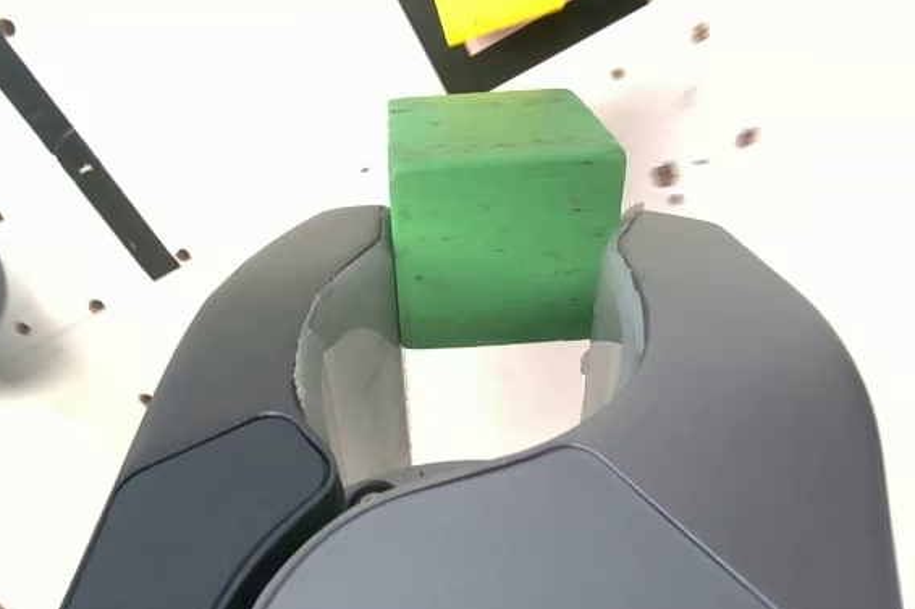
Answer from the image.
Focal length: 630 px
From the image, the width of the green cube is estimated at 1.5 in.
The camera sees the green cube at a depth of 4.0 in.
